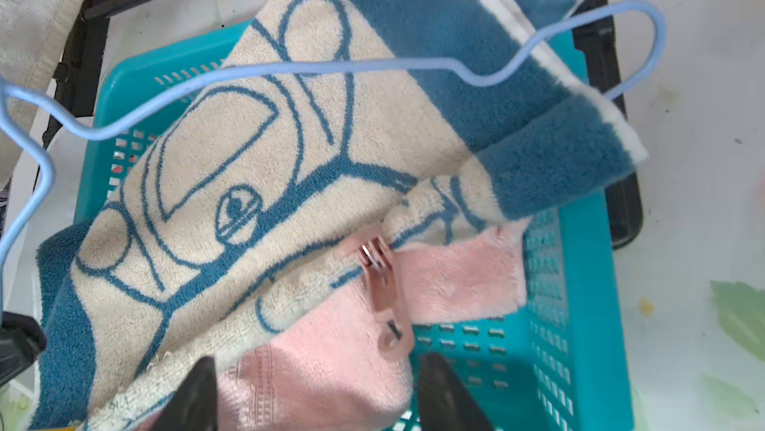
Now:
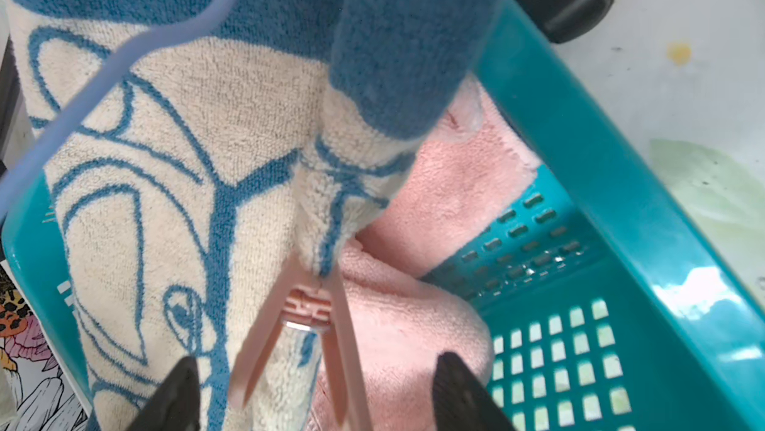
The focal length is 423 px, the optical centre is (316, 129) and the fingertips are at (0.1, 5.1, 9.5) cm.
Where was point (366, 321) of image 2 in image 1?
[349, 310]
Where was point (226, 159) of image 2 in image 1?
[361, 144]
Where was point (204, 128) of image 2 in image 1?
[362, 117]
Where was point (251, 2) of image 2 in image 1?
[452, 83]
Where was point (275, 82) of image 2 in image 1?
[427, 131]
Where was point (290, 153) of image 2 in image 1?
[404, 174]
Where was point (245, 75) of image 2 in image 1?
[413, 113]
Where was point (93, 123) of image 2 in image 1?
[294, 57]
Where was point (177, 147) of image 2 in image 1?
[333, 113]
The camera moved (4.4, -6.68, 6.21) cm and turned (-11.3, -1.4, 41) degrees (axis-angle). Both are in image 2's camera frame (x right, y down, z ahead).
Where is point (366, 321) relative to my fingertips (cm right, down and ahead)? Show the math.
Same point in image 1: (349, 310)
Lens distortion: small
Without the rotation = (349, 310) rotated by (11.3, 1.4, -41) degrees = (435, 160)
Disparity in y = 160 - 321 = -161 px
Pixels from centre = 160 - 129 = 31 px
Depth = (focal length * move down - pixels from centre * move ahead) / disparity = (423 * (-6.68) - 31 * 6.21) / (-161) = (-2825.64 - 192.51) / (-161) = -3018.15 / (-161) = 18.7 cm
Right of the camera ≈ 2.2 cm
Down from the camera ≈ 7.9 cm
From the fingertips = (right, down, depth) - fingertips = (2.2, 7.9, 18.7) - (0.1, 5.1, 9.5) = (2.1, 2.8, 9.2) cm
Between the fingers? no
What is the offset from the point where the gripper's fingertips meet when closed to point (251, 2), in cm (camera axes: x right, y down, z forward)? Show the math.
Same point in image 1: (452, 83)
Lens distortion: small
Without the rotation = (452, 83) rotated by (11.3, 1.4, -41) degrees = (373, -87)
Disparity in x = 373 - 251 = 122 px
Pixels from centre = 373 - 316 = 57 px
Depth = (focal length * move right - pixels from centre * move ahead) / disparity = (423 * 4.4 - 57 * 6.21) / 122 = (1861.2 - 353.97) / 122 = 1507.23 / 122 = 12.4 cm
Right of the camera ≈ -1.9 cm
Down from the camera ≈ -3.5 cm
From the fingertips = (right, down, depth) - fingertips = (-1.9, -3.5, 12.4) - (0.1, 5.1, 9.5) = (-2.0, -8.6, 2.9) cm
Between the fingers? no
